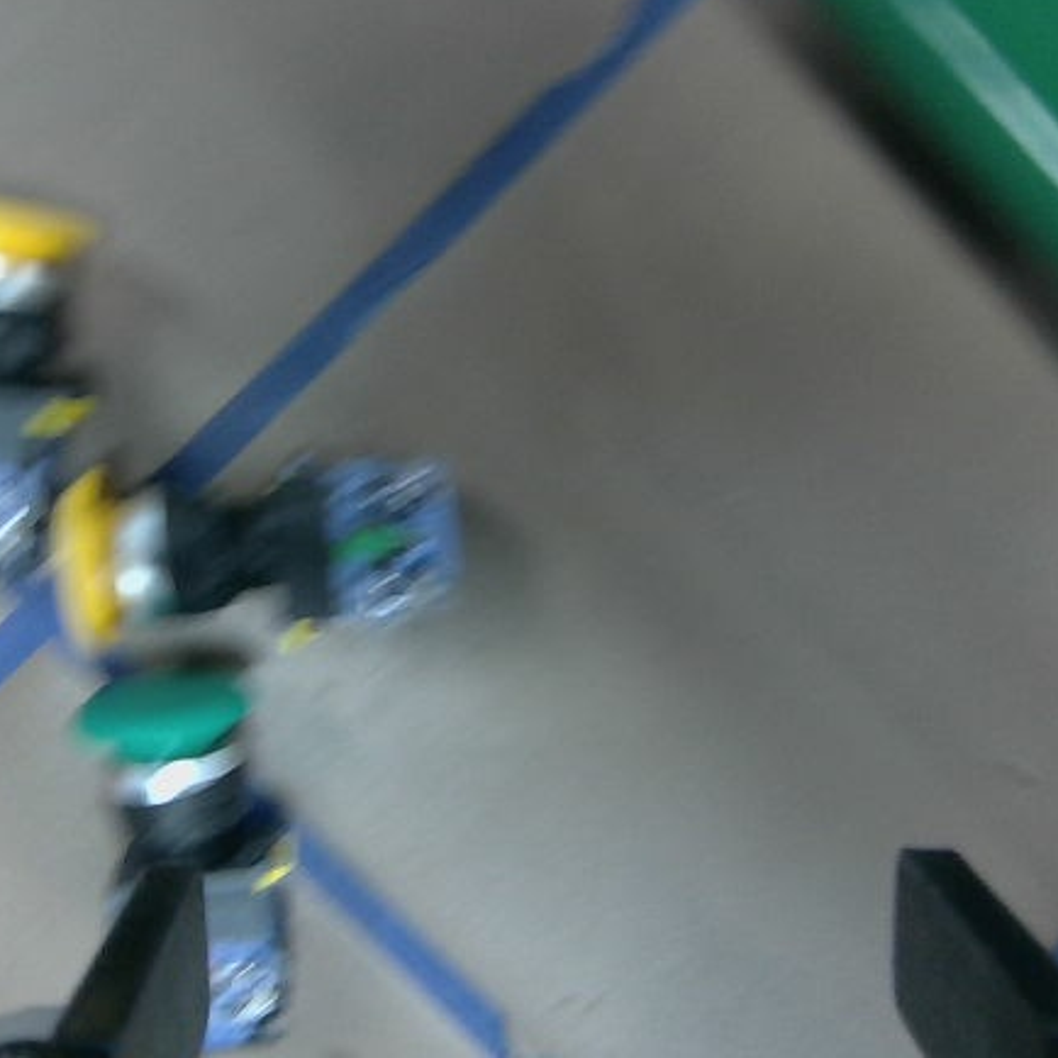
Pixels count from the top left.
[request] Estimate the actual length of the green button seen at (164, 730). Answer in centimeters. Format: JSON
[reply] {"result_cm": 3.9}
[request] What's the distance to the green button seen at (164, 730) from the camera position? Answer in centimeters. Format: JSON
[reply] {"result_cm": 25.5}
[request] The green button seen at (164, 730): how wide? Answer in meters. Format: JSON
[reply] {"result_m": 0.021}
